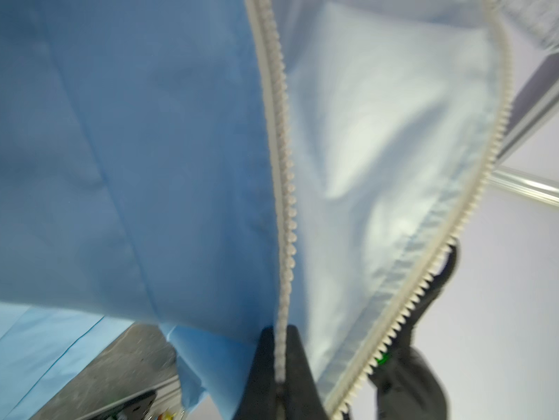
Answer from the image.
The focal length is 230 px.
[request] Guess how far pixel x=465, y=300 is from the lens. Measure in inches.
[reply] 21.3
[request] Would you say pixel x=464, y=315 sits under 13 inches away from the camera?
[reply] nope
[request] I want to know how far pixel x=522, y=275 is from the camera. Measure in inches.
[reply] 20.6
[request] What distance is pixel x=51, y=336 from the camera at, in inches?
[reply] 9.2
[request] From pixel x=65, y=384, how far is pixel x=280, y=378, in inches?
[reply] 14.0
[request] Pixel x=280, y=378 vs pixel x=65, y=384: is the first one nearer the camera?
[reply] yep
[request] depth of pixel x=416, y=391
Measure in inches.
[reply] 8.0
